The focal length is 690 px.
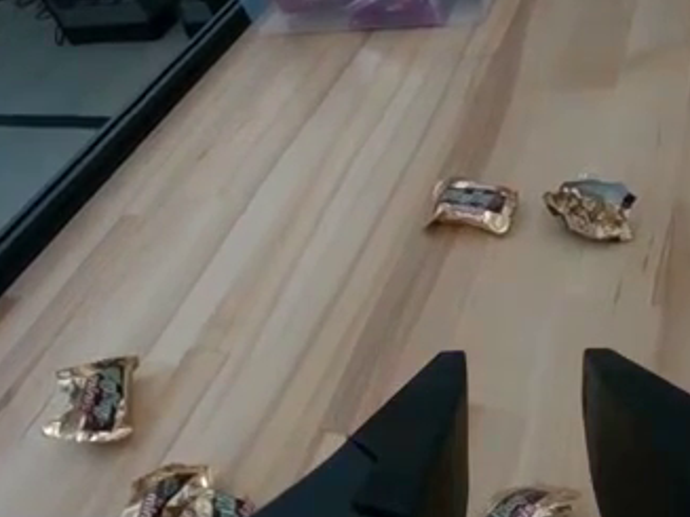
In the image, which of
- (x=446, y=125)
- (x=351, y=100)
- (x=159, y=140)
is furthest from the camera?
(x=159, y=140)

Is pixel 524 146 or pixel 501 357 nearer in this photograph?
pixel 501 357

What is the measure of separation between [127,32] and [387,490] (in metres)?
3.104

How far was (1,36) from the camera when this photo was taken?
3340mm

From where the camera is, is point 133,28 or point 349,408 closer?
point 349,408

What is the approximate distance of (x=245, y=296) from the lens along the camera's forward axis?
387 mm

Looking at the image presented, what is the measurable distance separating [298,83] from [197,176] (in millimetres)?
114

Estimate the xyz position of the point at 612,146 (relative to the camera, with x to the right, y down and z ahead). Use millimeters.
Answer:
(156, -65, 379)

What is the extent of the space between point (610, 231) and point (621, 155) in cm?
6.8

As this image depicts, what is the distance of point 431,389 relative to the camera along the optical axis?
88 millimetres

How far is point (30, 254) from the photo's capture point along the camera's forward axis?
0.474 metres

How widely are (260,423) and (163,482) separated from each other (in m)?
0.048

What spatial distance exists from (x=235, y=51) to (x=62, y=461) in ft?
1.246

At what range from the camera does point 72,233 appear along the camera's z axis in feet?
1.587

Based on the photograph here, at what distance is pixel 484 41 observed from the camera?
50.2 centimetres

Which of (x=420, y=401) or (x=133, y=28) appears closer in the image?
(x=420, y=401)

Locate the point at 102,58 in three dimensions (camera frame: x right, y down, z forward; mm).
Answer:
(-939, -791, 2872)

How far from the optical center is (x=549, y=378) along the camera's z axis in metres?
0.289

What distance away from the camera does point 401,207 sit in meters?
0.399

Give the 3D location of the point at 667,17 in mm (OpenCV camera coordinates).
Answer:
(227, -171, 453)

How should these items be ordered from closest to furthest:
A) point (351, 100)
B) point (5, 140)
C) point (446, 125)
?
point (446, 125) < point (351, 100) < point (5, 140)

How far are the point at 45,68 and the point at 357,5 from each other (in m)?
2.739

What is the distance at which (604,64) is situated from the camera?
1.436 ft
